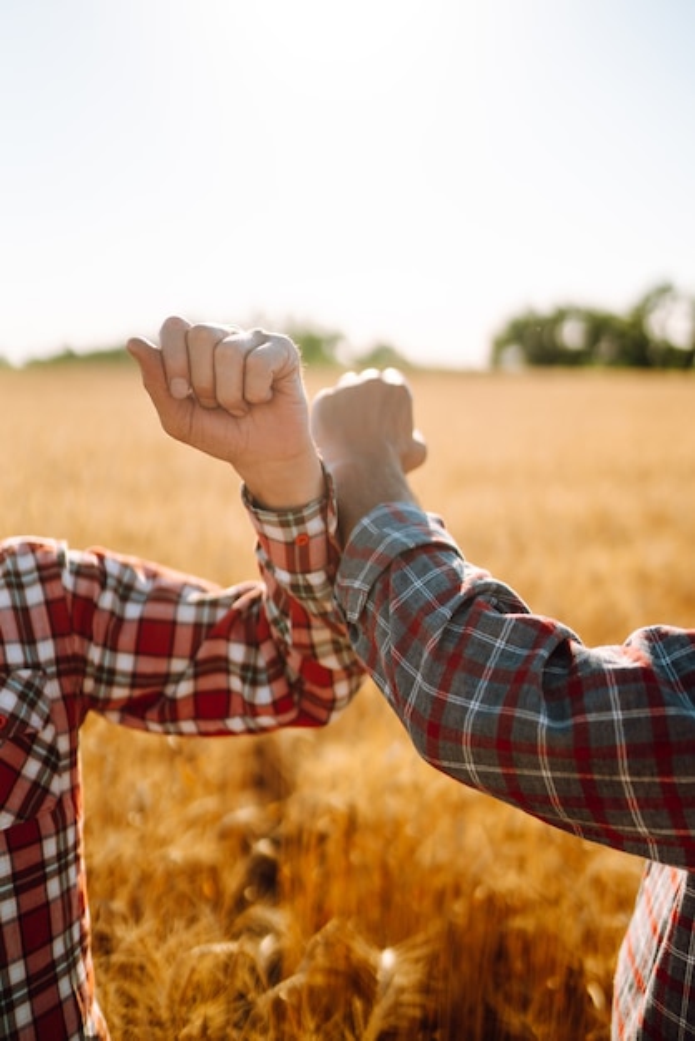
Prompt: Tell me how far into the scene the shirt cuff seen at (383, 549) sits, measured from the camera.
a: 94 centimeters b: 30 centimeters c: 53 centimeters d: 17 centimeters
Response: a

Prompt: Find the depth of the spot at pixel (554, 714).
a: 82 centimeters b: 52 centimeters
Response: a

Prompt: Is it the case that the spot at pixel (574, 805) lies farther from the camera than the spot at pixel (35, 734)?
a: No b: Yes
Response: a

Prompt: Distance, the shirt cuff seen at (383, 549) to the spot at pixel (35, 734)?
a: 146 centimeters b: 39 centimeters c: 75 centimeters d: 284 centimeters
Response: b

Prompt: Work out how far the spot at pixel (439, 652) is from the camera's viewpoint.
a: 170 centimeters b: 86 centimeters
Response: b

